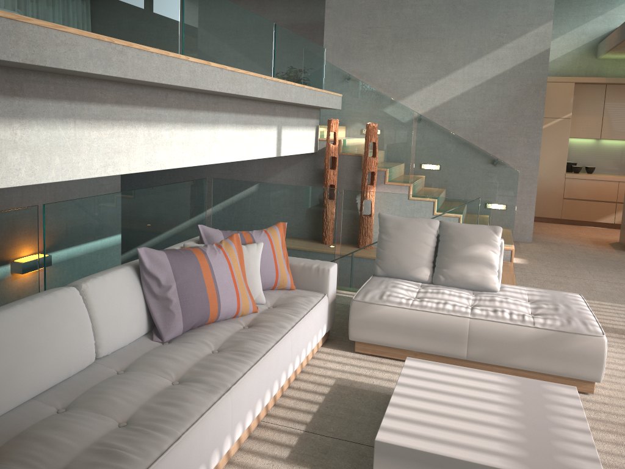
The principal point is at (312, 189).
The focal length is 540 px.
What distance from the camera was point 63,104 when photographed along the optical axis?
2911mm

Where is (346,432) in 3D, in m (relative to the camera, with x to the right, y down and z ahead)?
(0.18, 1.26, 2.78)

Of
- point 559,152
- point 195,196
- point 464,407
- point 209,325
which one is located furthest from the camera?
point 559,152

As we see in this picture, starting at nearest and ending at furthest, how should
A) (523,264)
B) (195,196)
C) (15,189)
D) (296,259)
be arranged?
(296,259), (15,189), (195,196), (523,264)

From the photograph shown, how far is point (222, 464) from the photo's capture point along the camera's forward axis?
95.3 inches

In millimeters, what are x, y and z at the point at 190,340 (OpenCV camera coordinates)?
(-649, 806, 2876)

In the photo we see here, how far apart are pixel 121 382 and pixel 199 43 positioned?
253 centimetres

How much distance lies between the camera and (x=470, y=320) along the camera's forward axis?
3446 mm

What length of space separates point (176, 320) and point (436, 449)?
147 centimetres

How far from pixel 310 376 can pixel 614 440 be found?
5.56 feet

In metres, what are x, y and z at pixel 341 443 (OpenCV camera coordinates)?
(0.14, 1.27, 2.69)

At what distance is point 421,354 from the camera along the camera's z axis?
3.60 metres

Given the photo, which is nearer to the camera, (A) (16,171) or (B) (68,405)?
(B) (68,405)

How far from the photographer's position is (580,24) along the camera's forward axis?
382 inches

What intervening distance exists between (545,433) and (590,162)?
341 inches

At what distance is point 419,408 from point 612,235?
7528 millimetres

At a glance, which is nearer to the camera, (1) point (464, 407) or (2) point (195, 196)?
(1) point (464, 407)

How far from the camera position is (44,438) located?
193 cm

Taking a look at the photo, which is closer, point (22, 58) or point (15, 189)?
point (22, 58)

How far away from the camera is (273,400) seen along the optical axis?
9.79ft

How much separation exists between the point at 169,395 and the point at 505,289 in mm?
2739

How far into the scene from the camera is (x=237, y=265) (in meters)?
3.25

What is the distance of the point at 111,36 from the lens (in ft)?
10.2
